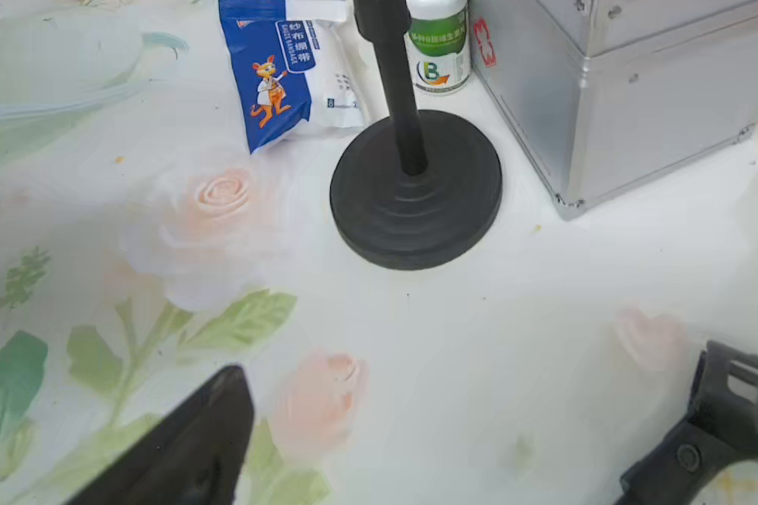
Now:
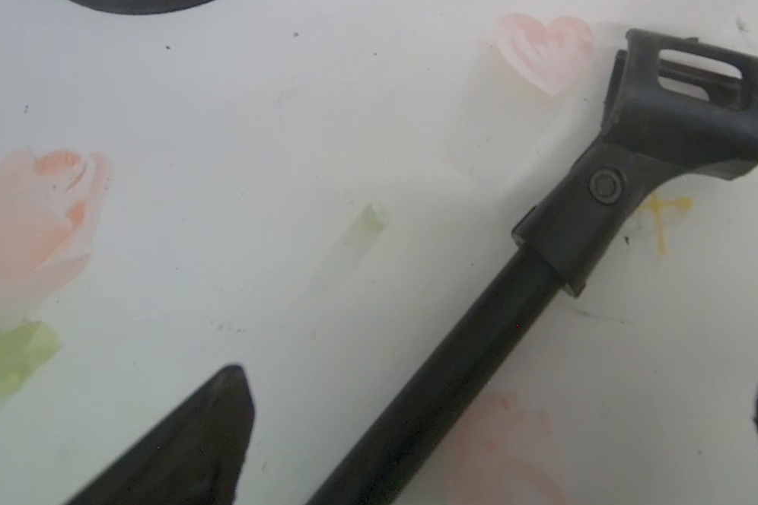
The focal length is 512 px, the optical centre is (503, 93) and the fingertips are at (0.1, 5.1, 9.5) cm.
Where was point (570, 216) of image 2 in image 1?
[662, 475]
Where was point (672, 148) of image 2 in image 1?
[738, 438]
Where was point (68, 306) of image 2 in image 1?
[336, 464]
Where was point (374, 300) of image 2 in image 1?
out of view
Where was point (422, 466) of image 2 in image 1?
out of view
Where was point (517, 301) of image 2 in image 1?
out of view
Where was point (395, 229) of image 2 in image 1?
[539, 456]
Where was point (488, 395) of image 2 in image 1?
out of view
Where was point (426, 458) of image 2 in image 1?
out of view
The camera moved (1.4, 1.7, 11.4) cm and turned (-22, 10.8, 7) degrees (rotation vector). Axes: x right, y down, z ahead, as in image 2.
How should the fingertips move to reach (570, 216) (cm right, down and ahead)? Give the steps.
Same point in image 1: (662, 475)
Lens distortion: small
Without the rotation = (662, 475) rotated by (22, -10.8, -7) degrees = (568, 208)
Parallax in y = 208 - 216 = -8 px, too small to triangulate
Estimated depth: about 13.9 cm
Right of the camera: about 1.8 cm
Down from the camera: about 3.1 cm
From the fingertips = (right, down, depth) - fingertips = (1.8, 3.1, 13.9) - (0.1, 5.1, 9.5) = (1.7, -2.0, 4.4) cm
Between the fingers? no
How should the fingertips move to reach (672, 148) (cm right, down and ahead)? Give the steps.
Same point in image 1: (738, 438)
Lens distortion: small
Without the rotation = (738, 438) rotated by (22, -10.8, -7) degrees = (626, 171)
Parallax in x = 626 - 672 = -46 px
Pixels from centre = 626 - 503 = 123 px
Depth = (focal length * move right - pixels from centre * move ahead) / parallax = (512 * 1.4 - 123 * 11.4) / (-46) = (716.8 - 1402.2) / (-46) = -685.4 / (-46) = 14.9 cm
Right of the camera = (x - centre x) * depth / focal length = (672 - 503) * 14.9 / 512 = 4.9 cm
Down from the camera = (y - centre y) * depth / focal length = (148 - 93) * 14.9 / 512 = 1.6 cm
From the fingertips = (right, down, depth) - fingertips = (4.9, 1.6, 14.9) - (0.1, 5.1, 9.5) = (4.8, -3.5, 5.4) cm
Between the fingers? no
